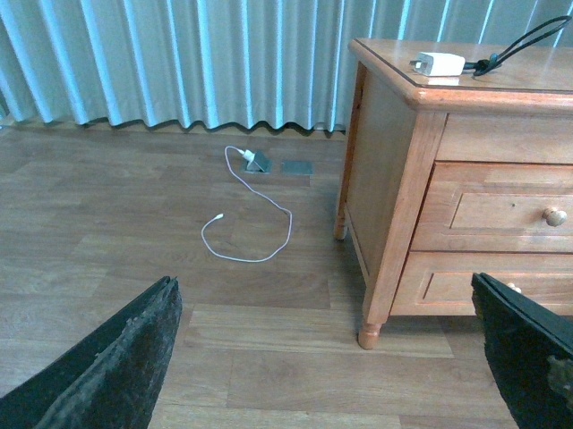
Q1. In this wrist-cam shot, is the wooden nightstand on the left or the right side of the fingers?
A1. The answer is right.

Q2. Measured only along the gripper's pointing direction, how far away from the fingertips is the wooden nightstand, in cm?
A2. I'd say 36.7 centimetres.

